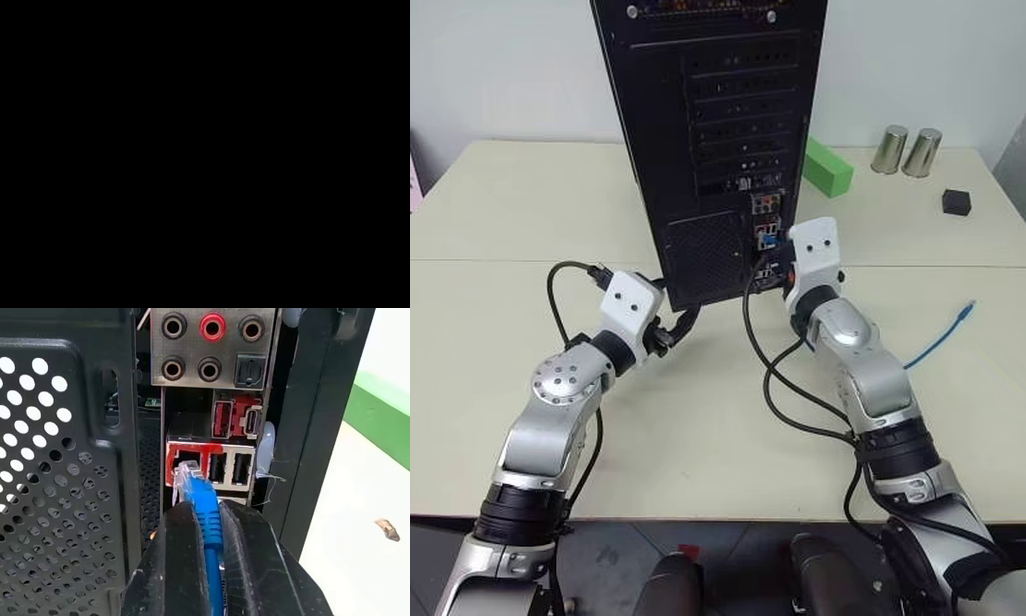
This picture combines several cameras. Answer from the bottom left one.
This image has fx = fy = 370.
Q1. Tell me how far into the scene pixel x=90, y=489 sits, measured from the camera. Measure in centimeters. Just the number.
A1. 12.4

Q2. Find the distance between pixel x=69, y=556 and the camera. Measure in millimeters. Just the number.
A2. 142

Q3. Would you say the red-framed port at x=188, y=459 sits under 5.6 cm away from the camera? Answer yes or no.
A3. No.

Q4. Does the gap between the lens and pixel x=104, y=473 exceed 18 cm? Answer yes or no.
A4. No.

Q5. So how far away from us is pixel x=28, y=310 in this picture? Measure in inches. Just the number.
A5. 3.6

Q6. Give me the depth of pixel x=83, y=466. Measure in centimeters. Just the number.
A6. 11.8

